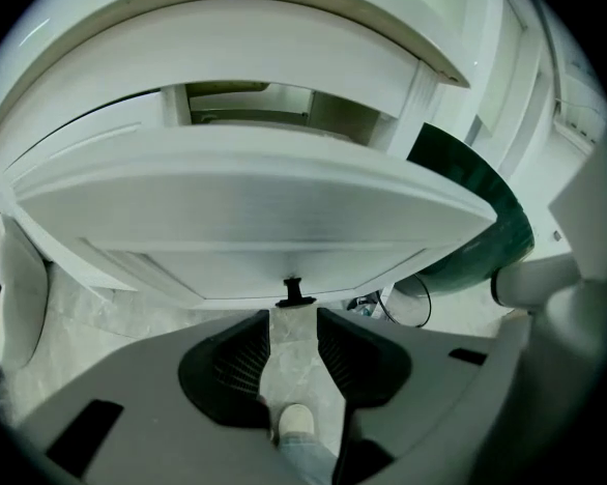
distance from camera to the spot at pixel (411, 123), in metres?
0.163 metres
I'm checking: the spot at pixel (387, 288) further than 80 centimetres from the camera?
no
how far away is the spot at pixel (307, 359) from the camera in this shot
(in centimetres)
47.9 centimetres
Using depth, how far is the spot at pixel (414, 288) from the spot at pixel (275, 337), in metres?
0.650 metres
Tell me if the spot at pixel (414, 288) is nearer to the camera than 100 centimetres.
yes
